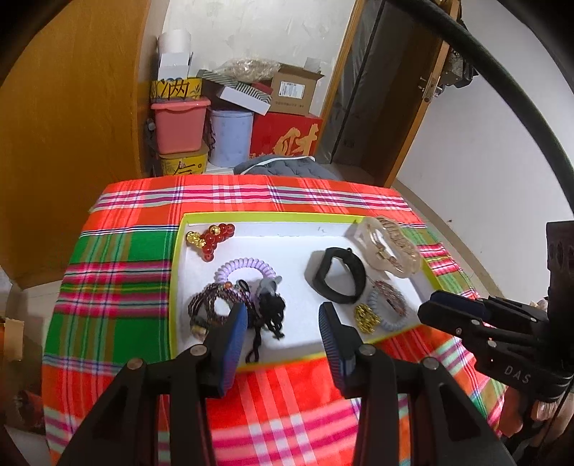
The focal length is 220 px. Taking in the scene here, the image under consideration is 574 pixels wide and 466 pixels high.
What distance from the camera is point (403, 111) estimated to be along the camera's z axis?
1.373 metres

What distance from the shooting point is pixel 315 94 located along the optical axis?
103.0 cm

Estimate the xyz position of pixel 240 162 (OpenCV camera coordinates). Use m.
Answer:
(-0.198, -0.395, 0.924)

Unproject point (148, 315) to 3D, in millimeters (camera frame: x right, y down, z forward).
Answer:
(-117, 56, 157)

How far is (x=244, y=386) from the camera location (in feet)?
0.456

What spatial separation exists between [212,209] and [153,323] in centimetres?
16.3

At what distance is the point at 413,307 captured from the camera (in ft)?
0.745

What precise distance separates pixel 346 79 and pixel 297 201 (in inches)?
62.92

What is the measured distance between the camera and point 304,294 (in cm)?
20.9

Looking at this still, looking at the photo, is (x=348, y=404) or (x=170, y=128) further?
(x=170, y=128)

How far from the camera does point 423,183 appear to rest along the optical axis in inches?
62.75

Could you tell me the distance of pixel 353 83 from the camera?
1.294 m

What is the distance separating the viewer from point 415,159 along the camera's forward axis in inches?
62.76

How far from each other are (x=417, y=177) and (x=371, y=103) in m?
0.773

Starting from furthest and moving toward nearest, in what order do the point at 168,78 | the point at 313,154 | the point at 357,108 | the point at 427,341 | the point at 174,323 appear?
the point at 357,108, the point at 313,154, the point at 168,78, the point at 427,341, the point at 174,323

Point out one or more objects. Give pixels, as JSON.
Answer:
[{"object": "black hair tie", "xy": [271, 312]}]

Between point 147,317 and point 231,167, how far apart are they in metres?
0.881

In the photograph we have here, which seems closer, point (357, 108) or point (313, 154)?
point (313, 154)
